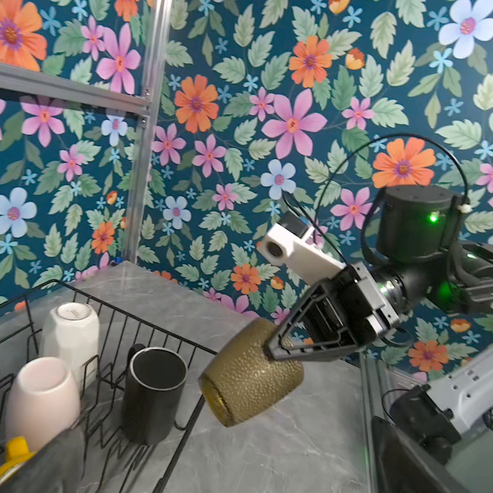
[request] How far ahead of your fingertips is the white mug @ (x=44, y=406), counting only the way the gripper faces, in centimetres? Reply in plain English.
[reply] The approach-axis offset between the TCP and the white mug @ (x=44, y=406) is 17.9 centimetres.
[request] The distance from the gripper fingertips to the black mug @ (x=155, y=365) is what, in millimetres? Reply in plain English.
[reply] The black mug @ (x=155, y=365) sits 352 millimetres from the gripper's fingertips.
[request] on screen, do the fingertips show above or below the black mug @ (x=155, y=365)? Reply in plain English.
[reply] The fingertips appear below the black mug @ (x=155, y=365) in the photo.
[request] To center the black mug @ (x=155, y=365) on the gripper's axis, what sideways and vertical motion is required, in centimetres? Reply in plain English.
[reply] The in-plane displacement from the gripper axis to the black mug @ (x=155, y=365) amounts to 10.4 centimetres left and 20.8 centimetres down.
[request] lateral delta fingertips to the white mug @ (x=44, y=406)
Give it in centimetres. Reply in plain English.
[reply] Seen from the wrist camera, the white mug @ (x=44, y=406) is offset from the fingertips by 20.6 centimetres left.
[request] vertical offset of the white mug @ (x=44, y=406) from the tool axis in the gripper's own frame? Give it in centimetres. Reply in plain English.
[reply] The gripper's vertical error to the white mug @ (x=44, y=406), expressed in its own frame, is 18.6 centimetres down.
